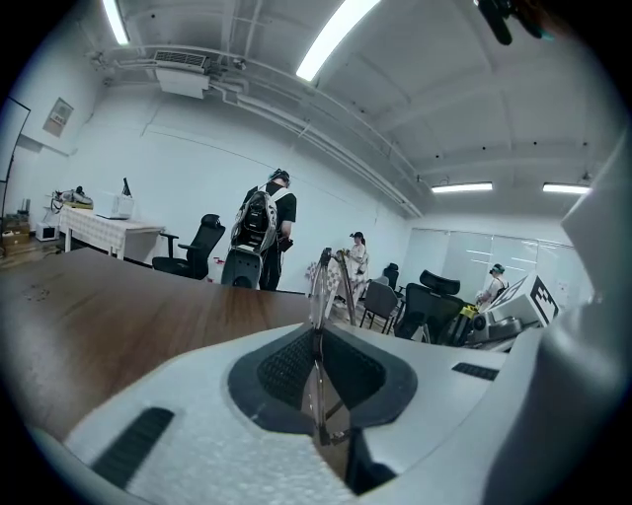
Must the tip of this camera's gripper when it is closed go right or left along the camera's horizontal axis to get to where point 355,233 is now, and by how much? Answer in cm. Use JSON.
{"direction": "right", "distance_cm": 86.7}

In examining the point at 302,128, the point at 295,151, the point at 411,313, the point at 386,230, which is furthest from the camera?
the point at 386,230

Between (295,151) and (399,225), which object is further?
(399,225)

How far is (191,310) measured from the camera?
1.200 feet

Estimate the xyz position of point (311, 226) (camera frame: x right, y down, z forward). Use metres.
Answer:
(-0.068, -0.430, 2.707)

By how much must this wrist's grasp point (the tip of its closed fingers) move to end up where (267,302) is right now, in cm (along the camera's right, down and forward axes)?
(-21.7, 17.6, 50.3)

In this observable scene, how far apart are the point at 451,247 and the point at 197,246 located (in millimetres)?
4793

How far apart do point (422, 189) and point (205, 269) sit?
16.501 ft

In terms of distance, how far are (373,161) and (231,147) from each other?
9.525 ft

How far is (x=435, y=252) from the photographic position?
315.4cm

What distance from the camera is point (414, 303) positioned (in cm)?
117.5

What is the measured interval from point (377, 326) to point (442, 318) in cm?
143.5

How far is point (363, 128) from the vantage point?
98.20 inches

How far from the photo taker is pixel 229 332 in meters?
0.348

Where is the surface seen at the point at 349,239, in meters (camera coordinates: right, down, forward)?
(0.725, -0.228, 3.153)

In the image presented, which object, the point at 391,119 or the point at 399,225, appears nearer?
the point at 391,119

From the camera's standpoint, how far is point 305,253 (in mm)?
2705

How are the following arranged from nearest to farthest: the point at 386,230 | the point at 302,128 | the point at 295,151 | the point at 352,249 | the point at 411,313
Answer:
the point at 411,313 → the point at 302,128 → the point at 295,151 → the point at 352,249 → the point at 386,230

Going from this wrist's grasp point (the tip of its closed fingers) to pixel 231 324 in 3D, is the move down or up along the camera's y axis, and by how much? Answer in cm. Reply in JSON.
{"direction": "down", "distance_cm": 17.1}

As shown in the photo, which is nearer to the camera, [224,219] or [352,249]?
[224,219]

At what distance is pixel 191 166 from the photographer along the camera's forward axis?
1.675 meters

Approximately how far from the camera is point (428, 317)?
1072 millimetres

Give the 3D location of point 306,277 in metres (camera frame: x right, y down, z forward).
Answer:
(-0.162, 0.525, 2.767)

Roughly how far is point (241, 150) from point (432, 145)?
144.92 inches

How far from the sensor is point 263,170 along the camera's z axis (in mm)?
2197

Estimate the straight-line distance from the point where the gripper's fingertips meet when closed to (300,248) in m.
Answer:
2.552

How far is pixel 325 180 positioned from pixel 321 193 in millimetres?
282
